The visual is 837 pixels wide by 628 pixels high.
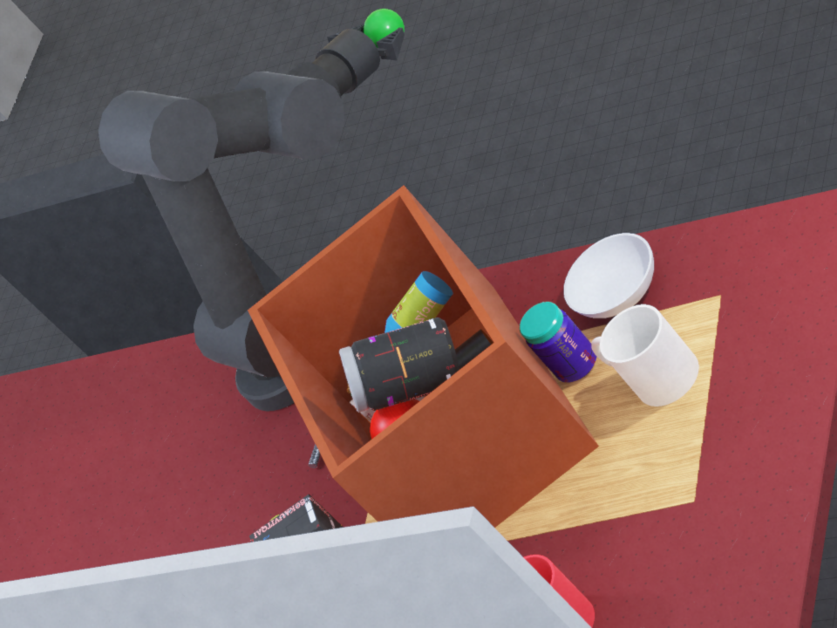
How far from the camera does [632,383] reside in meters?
3.056

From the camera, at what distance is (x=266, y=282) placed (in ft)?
14.985

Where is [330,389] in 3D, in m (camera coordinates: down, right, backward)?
(0.099, -0.117, -3.344)

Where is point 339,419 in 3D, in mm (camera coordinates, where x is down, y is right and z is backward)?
(134, -101, -3245)

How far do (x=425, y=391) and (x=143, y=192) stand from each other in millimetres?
1401

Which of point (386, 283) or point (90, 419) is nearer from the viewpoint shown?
point (386, 283)

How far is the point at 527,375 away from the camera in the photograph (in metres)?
2.999

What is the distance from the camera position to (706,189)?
440.3 centimetres

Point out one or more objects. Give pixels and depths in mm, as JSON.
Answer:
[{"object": "ball", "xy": [382, 24], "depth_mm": 3519}, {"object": "mug", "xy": [648, 355], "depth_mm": 3015}]

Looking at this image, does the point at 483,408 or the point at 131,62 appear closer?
the point at 483,408

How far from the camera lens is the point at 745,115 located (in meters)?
4.464

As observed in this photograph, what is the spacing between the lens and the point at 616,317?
307.6 cm

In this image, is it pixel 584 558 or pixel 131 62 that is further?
pixel 131 62

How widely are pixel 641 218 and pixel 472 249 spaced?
1.200ft

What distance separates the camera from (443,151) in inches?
193.07

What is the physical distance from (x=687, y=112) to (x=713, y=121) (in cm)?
7.2

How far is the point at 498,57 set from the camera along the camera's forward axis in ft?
16.379

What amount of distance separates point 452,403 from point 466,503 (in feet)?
0.507
